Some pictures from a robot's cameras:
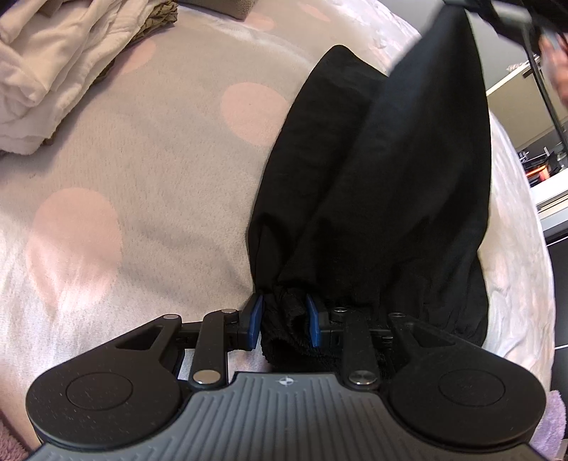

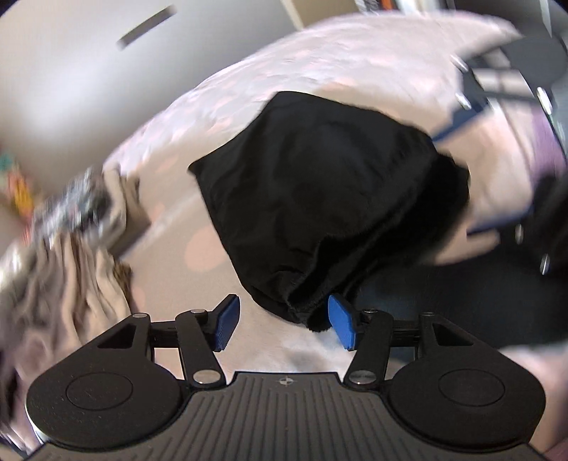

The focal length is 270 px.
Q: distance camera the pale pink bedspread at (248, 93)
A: 632 millimeters from the camera.
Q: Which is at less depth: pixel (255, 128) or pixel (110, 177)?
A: Pretty sure it's pixel (255, 128).
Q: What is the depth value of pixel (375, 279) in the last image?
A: Around 178 millimeters.
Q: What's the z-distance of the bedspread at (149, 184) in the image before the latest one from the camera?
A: 148 millimeters from the camera.
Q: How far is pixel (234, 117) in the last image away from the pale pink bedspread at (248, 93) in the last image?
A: roughly 132 millimeters
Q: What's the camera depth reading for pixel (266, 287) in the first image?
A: Depth: 150 millimeters.
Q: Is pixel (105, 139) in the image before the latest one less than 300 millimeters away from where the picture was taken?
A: Yes.
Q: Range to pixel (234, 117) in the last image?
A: Approximately 560 millimeters.
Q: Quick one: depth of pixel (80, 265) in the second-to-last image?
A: Around 115 millimeters.
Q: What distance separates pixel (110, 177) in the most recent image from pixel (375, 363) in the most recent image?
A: approx 609 millimeters
